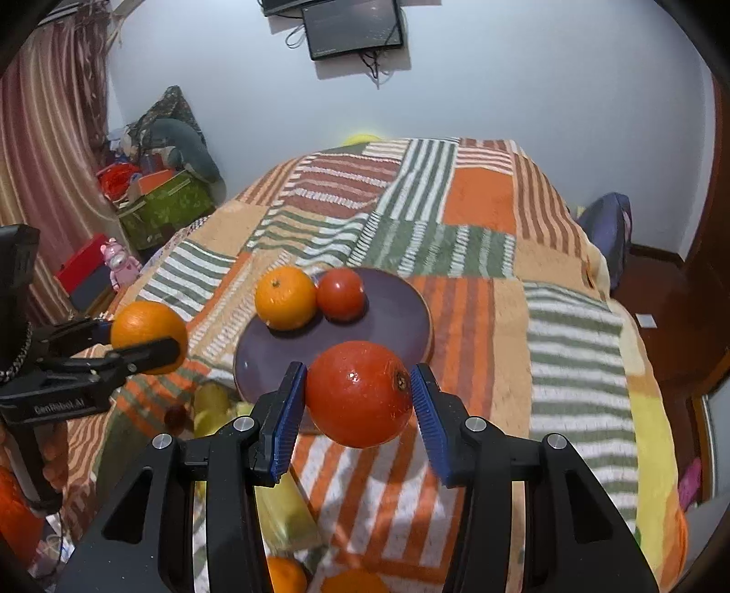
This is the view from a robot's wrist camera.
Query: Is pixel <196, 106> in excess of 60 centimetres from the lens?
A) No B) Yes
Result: B
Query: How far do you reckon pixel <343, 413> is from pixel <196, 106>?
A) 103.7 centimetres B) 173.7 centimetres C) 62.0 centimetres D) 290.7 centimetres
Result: B
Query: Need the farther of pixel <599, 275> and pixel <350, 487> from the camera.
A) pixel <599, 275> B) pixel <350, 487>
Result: A
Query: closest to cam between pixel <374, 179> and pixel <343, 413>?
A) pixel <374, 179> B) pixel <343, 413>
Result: B
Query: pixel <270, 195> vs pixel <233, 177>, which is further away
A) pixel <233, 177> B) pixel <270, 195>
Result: A
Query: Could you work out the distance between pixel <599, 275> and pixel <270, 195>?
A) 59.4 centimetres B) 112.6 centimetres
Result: A
